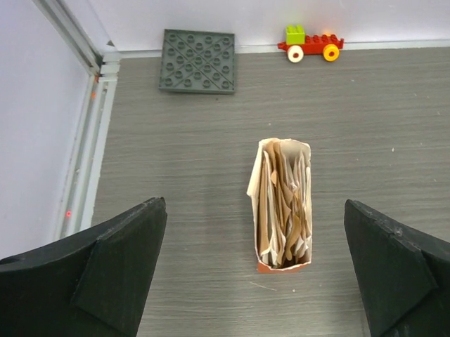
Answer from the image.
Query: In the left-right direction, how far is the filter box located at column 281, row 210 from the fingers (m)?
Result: 0.024m right.
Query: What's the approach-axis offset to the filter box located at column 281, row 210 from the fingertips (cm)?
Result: Roughly 7.9cm.
